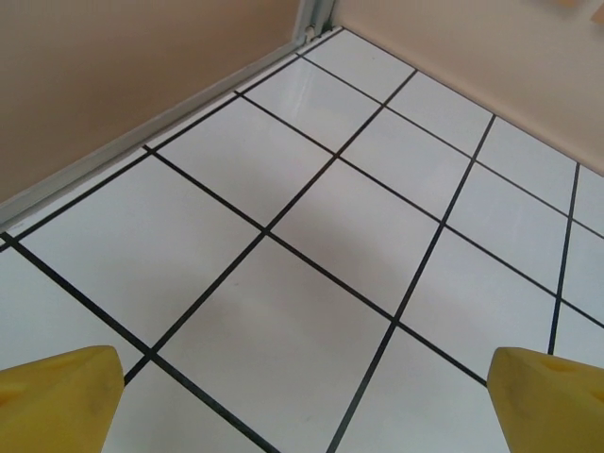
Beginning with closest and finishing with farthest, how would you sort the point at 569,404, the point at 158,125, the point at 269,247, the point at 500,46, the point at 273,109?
the point at 569,404 < the point at 269,247 < the point at 158,125 < the point at 273,109 < the point at 500,46

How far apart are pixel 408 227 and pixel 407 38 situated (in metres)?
0.295

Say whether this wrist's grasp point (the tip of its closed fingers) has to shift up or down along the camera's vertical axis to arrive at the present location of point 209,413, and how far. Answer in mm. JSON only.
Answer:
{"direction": "down", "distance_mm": 54}

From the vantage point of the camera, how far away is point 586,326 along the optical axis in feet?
0.875

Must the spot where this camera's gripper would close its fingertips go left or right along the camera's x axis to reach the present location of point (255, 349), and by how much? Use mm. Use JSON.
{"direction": "left", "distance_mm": 26}

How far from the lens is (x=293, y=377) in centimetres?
19.7

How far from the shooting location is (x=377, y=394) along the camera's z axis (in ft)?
0.664

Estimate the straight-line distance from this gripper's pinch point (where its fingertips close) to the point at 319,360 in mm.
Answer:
118

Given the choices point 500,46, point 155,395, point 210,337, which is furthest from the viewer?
point 500,46

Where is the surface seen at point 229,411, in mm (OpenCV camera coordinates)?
(-34, 89, 180)

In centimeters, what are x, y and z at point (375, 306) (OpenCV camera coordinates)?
(4.7, 4.9, 23.4)

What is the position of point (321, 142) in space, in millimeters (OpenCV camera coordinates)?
(18, -72, 312)

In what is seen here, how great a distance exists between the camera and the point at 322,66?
1.244ft

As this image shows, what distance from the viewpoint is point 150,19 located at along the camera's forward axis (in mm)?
269

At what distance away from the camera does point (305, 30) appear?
0.454 m

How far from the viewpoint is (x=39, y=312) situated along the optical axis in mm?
184

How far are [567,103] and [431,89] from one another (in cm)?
15.0

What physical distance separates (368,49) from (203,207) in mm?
296

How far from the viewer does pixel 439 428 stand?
20.0 centimetres

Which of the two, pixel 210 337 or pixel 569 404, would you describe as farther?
pixel 210 337

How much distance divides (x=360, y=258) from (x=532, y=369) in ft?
0.573

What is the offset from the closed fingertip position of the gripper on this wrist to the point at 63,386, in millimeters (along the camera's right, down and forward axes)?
(-48, -3, -21)

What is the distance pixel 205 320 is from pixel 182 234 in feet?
0.188

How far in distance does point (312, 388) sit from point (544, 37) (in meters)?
0.417

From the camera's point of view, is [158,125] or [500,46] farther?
[500,46]

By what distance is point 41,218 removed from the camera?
0.699ft

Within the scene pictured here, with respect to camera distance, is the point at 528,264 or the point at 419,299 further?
the point at 528,264
